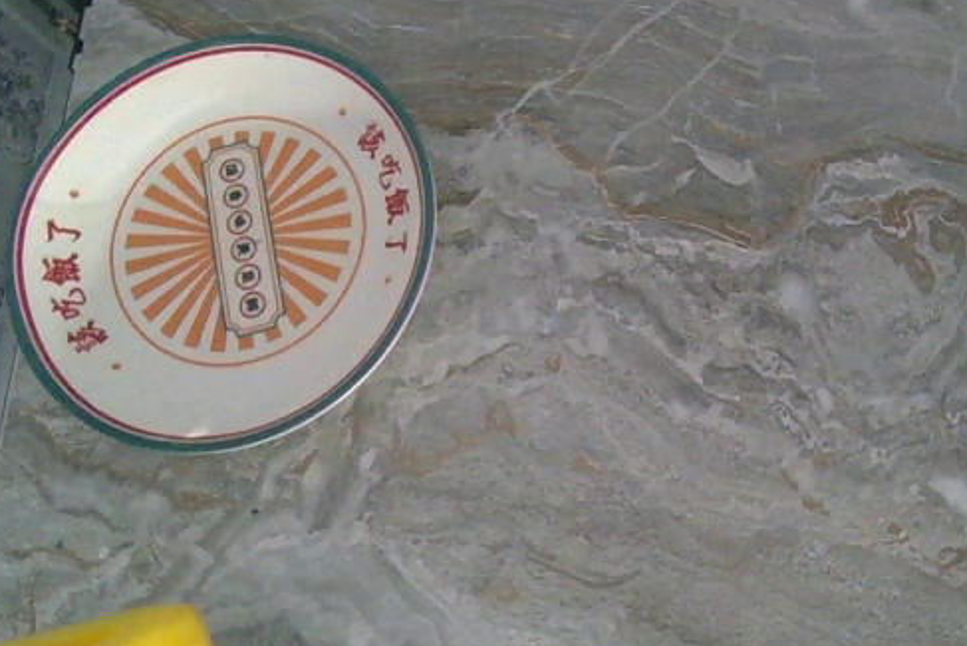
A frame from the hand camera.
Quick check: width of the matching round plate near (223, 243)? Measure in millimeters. roughly 195 mm
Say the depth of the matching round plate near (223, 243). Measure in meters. roughly 0.365 m
